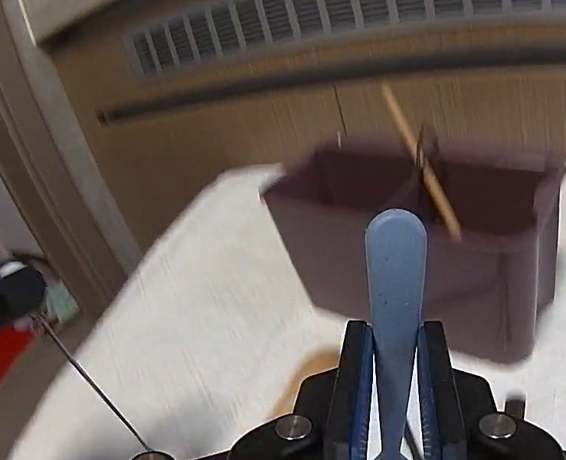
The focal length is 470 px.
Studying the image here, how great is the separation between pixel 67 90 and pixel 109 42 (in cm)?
16.7

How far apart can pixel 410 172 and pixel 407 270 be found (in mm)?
217

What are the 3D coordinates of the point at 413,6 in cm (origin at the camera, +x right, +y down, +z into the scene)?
(11.9, -21.8, 40.8)

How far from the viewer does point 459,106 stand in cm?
44.9

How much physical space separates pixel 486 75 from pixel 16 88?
0.687 metres

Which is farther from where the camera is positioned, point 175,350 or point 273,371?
point 175,350

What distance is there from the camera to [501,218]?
0.278 m

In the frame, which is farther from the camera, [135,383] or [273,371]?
[135,383]

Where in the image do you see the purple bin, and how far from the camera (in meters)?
(475, 260), 0.224 meters

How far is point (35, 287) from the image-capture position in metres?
0.171

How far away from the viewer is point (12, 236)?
5.784ft

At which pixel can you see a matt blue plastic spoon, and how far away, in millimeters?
[396, 306], 110 millimeters

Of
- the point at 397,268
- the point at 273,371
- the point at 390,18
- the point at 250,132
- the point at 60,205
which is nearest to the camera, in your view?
the point at 397,268

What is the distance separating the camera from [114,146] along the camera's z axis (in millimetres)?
763

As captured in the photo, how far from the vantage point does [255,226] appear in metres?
0.500

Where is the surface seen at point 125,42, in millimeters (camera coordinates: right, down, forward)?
(-237, -259, 614)

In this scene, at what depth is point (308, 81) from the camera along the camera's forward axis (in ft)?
1.737

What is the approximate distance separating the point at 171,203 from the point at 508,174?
1.999 ft

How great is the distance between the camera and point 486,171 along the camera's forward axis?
272 millimetres
